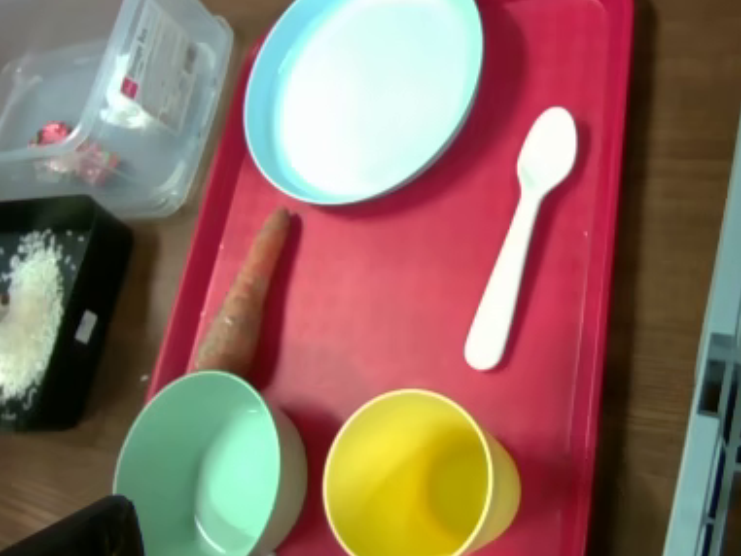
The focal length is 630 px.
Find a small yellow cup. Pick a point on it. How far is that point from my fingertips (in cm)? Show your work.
Where the fingertips would meet: pixel (439, 529), depth ≈ 9.5 cm
Small yellow cup: pixel (419, 481), depth ≈ 33.2 cm
Ahead = object depth - fingertip depth = 33.2 - 9.5 = 23.7 cm
Right of the fingertips ≈ -1.1 cm
Down from the fingertips ≈ 6.2 cm
Straight-line distance = √(ahead² + right² + down²) = √(23.7² + (-1.1)² + 6.2²) = 24.5 cm
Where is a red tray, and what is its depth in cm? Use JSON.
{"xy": [376, 292], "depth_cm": 39.9}
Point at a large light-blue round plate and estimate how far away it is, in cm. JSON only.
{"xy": [366, 67], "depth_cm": 46.0}
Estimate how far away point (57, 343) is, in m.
0.448
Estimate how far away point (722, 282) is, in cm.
22.2
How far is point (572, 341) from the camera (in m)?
0.340
